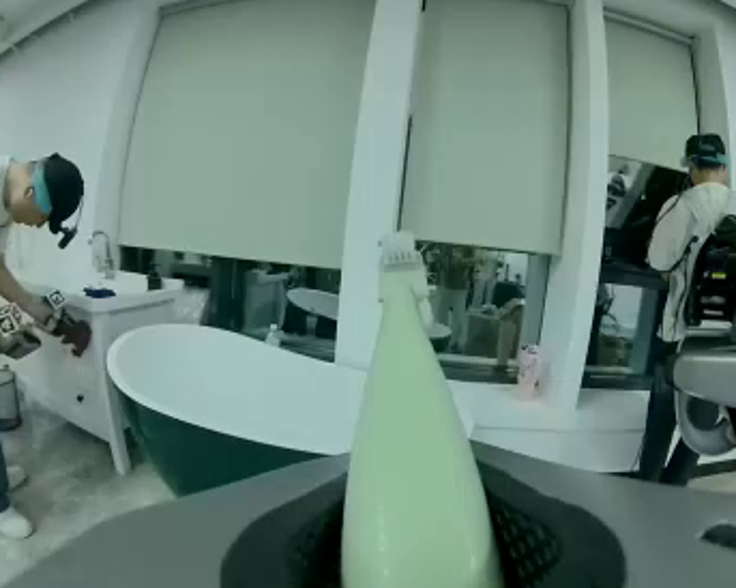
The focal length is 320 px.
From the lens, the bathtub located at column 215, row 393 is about 1.3 m away.
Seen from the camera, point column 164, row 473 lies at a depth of 0.9 m.
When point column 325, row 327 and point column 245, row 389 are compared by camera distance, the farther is point column 325, row 327.
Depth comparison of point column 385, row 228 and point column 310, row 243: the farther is point column 310, row 243.
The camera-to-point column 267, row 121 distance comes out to 1.5 m.
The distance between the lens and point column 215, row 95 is 1.6 m.
